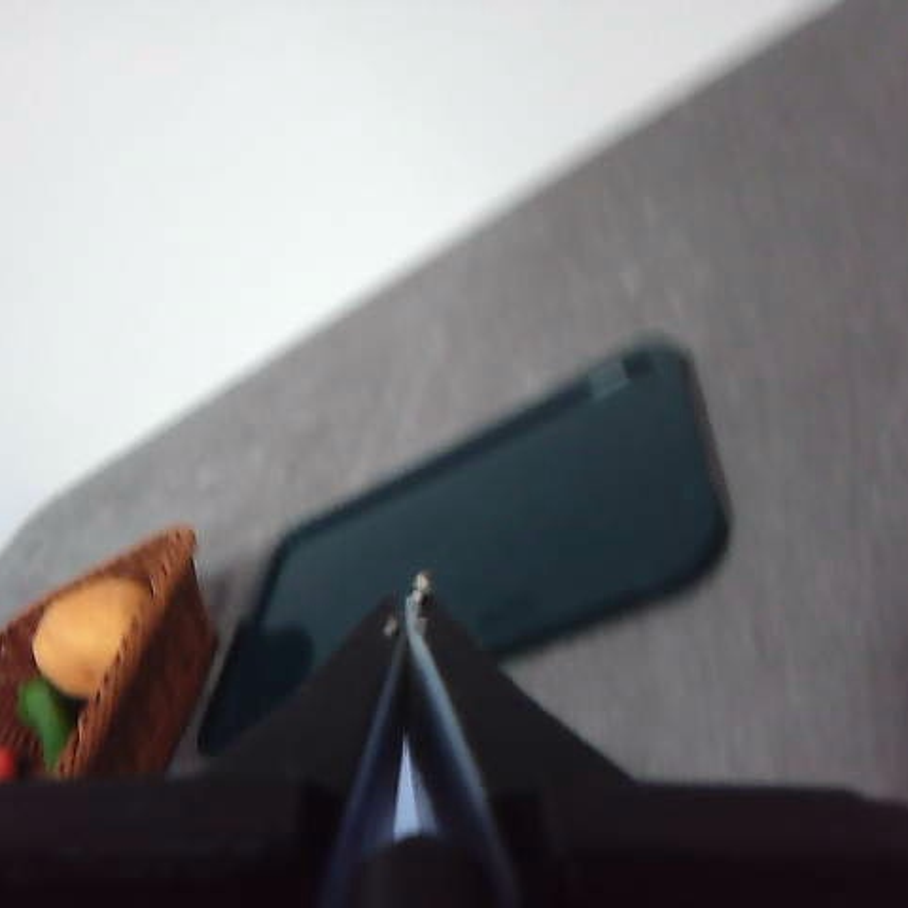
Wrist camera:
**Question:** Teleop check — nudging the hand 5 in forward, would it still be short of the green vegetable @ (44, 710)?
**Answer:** yes

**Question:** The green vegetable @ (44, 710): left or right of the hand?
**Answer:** left

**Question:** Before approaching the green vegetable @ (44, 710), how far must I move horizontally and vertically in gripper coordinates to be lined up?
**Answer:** 7.8 in to the left / 9.0 in down

